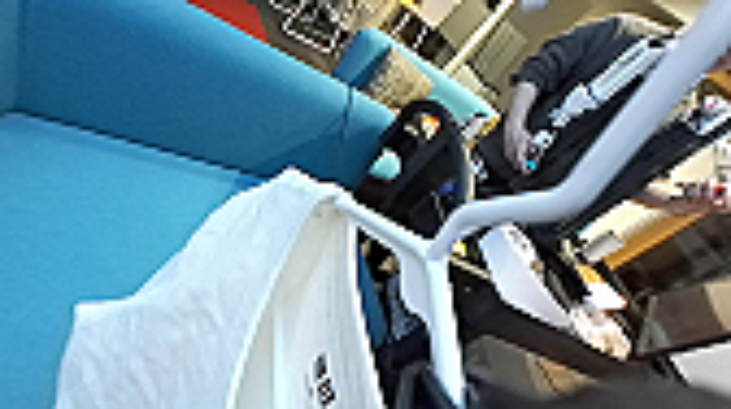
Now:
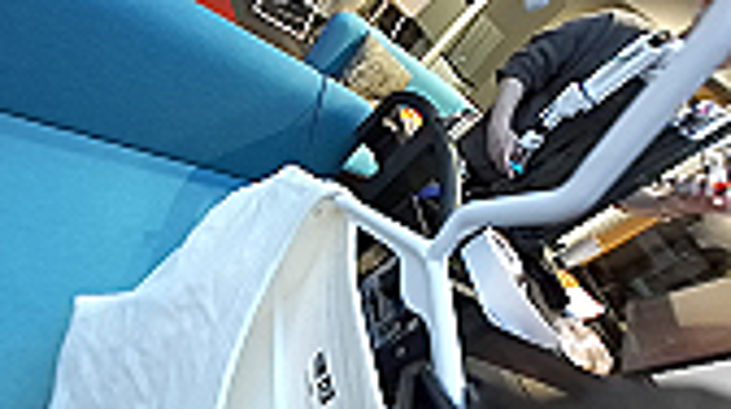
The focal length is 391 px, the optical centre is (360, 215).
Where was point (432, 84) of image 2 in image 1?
[453, 92]
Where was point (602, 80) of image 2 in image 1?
[607, 81]
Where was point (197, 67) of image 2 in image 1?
[242, 86]
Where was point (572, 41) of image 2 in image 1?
[581, 45]
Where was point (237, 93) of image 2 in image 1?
[274, 107]
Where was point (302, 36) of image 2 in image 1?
[328, 52]
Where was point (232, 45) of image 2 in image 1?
[271, 66]
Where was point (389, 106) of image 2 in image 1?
[409, 114]
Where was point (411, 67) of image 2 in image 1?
[432, 76]
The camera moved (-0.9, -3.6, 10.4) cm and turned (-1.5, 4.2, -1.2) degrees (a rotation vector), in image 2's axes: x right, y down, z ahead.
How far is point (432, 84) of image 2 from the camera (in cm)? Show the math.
Match in image 1: (453, 92)
Lens distortion: small
Without the rotation = (453, 92) rotated by (1.5, -4.2, 1.2) degrees = (426, 84)
Disparity in x = 426 - 432 = -6 px, too small to triangulate
Estimated depth ~ 211.1 cm
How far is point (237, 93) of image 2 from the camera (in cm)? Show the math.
Match in image 1: (274, 107)
Lens distortion: small
Without the rotation = (274, 107) rotated by (1.5, -4.2, 1.2) degrees = (245, 92)
Disparity in x = 245 - 237 = 8 px, too small to triangulate
Estimated depth ~ 87.5 cm
